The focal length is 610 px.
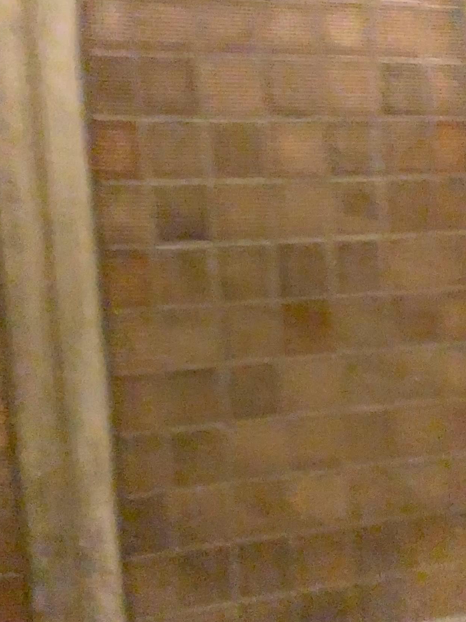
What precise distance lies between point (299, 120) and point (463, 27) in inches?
35.7

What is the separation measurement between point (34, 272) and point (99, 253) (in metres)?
0.26

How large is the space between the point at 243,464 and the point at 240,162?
1.27 metres

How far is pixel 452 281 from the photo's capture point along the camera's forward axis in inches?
109

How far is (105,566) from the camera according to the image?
7.96ft

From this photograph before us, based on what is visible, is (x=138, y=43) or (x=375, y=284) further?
(x=375, y=284)

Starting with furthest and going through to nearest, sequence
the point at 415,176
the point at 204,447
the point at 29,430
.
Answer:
the point at 415,176
the point at 204,447
the point at 29,430

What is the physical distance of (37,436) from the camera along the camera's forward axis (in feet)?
7.78

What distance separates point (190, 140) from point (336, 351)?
3.58ft

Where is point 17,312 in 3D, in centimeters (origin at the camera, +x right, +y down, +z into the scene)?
(-83, 1, 236)

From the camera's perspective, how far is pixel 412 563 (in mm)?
2742

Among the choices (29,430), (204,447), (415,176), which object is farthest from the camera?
(415,176)

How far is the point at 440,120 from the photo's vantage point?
275cm

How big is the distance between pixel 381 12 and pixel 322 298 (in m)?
1.27

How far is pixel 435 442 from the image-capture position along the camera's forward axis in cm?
276

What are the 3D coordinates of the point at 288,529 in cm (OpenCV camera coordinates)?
(24, 95, 261)

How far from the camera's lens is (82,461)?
2401 mm

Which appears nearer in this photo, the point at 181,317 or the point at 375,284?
the point at 181,317

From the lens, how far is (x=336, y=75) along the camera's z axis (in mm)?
2643

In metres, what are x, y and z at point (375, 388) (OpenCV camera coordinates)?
(0.64, 0.35, 2.69)

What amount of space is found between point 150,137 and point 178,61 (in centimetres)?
33

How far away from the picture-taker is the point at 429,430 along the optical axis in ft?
9.03

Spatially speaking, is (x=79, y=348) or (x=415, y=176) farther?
(x=415, y=176)
